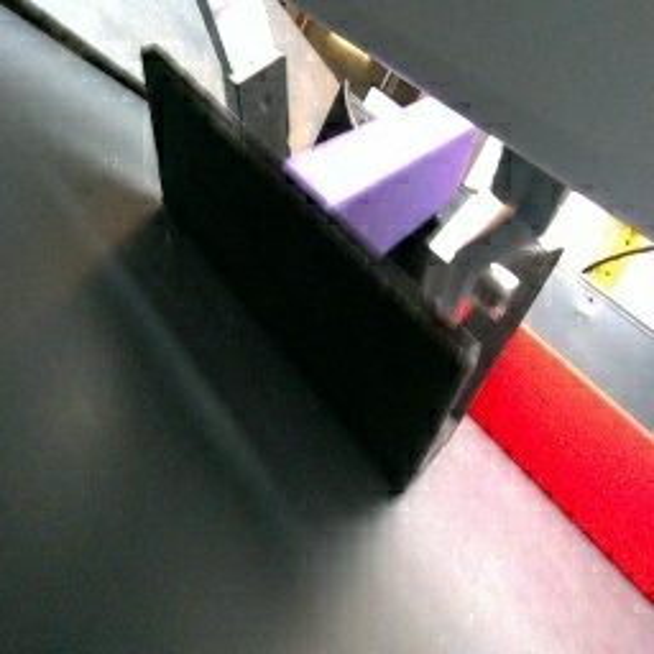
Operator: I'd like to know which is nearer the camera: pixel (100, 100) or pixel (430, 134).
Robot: pixel (430, 134)
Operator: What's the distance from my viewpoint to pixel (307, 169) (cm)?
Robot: 11.6 cm
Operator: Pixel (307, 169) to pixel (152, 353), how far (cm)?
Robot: 6.0 cm
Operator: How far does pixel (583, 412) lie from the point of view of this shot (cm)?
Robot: 20.9 cm
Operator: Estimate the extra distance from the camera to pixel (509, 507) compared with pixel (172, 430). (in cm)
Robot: 9.0 cm
